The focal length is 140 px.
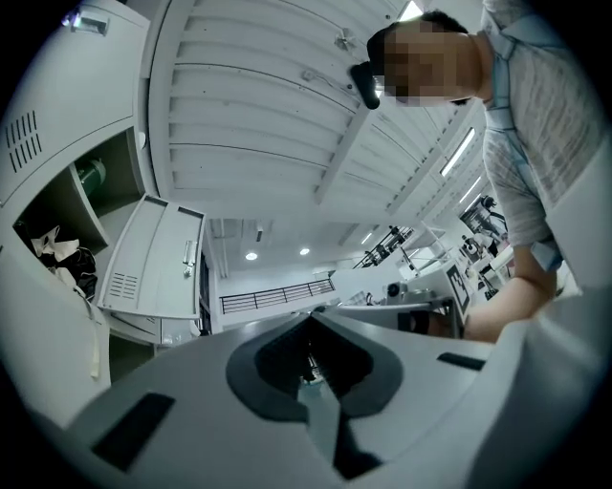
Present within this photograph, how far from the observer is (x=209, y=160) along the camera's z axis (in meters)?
1.144

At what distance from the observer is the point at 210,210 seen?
1385mm

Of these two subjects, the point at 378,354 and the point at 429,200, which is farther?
the point at 429,200

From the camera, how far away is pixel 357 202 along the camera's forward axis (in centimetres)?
223.2

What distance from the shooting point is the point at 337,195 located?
2037mm

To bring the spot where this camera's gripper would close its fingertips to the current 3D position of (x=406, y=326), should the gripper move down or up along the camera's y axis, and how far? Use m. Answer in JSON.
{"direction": "down", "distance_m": 0.030}

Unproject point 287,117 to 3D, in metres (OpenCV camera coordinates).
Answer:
(-0.156, -1.212, 1.075)

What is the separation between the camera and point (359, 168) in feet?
5.739

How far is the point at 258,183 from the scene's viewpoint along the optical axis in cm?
153.0

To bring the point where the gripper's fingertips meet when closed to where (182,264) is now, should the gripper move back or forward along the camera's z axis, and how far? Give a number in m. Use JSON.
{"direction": "forward", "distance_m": 0.259}

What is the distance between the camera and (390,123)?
1292 millimetres

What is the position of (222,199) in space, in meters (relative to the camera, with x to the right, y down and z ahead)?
(-0.893, -0.540, 1.422)

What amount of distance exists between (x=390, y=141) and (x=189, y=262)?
2.373 m

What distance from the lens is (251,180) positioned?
1463 millimetres

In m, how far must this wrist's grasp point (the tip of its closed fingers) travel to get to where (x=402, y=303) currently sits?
0.142

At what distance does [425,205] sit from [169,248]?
14.792ft

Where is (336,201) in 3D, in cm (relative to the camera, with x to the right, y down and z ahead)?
(46.7, -69.6, 204.4)

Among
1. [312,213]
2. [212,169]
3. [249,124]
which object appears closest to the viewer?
[249,124]

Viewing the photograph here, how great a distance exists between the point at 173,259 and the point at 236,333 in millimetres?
457

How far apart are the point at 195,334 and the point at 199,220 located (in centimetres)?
150.9

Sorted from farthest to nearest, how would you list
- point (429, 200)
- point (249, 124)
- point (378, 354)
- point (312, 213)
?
point (429, 200), point (312, 213), point (249, 124), point (378, 354)

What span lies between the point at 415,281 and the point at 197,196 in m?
1.837

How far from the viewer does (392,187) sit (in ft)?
7.319

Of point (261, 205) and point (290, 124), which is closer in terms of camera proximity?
point (290, 124)

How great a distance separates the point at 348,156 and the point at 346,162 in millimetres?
80

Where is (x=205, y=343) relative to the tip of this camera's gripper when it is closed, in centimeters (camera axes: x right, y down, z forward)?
(-6.3, -0.1, -4.7)

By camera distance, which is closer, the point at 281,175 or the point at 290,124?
the point at 290,124
